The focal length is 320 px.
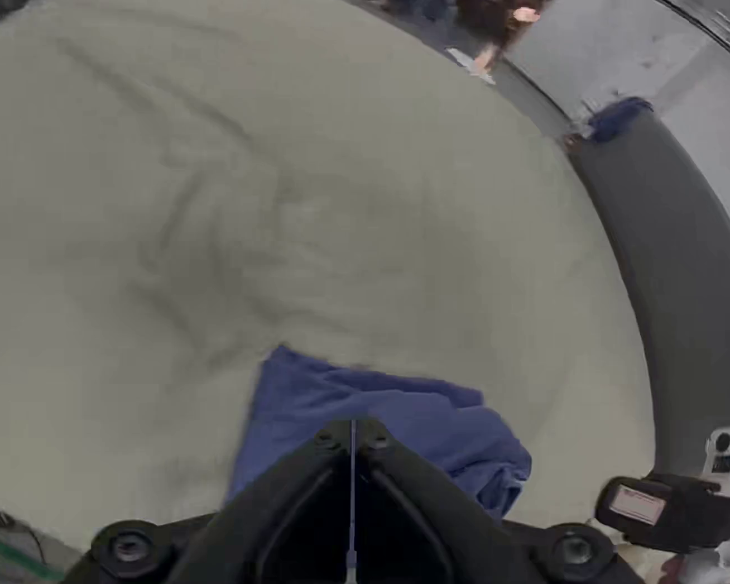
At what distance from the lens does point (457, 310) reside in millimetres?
406

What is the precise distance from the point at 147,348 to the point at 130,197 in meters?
0.159

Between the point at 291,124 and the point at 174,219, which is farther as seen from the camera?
the point at 291,124

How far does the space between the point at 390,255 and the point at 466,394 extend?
19.0cm

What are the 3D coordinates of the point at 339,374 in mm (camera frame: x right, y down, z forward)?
(-24, 77, 289)

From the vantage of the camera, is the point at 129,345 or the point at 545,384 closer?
the point at 129,345

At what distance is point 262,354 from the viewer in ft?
0.869

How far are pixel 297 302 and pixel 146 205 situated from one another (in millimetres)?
186

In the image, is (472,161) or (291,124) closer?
(291,124)

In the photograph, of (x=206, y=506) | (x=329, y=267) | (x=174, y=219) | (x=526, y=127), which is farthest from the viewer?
(x=526, y=127)

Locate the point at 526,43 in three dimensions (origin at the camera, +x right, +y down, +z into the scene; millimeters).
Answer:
(3608, -5332, 4919)

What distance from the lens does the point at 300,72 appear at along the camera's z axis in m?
0.487

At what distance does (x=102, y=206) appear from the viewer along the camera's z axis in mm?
236

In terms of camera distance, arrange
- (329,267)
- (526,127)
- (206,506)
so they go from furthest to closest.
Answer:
(526,127)
(329,267)
(206,506)

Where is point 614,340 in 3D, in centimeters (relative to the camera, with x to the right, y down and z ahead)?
(63.8, 13.1, 65.0)

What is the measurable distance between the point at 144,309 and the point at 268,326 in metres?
0.113

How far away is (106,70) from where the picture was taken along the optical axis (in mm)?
288

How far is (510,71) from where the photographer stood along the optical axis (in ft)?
17.242

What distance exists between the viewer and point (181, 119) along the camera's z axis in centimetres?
32.0

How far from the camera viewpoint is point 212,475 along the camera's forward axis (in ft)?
0.665

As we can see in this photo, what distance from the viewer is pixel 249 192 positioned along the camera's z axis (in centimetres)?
32.7

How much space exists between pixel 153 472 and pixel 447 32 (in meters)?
6.274
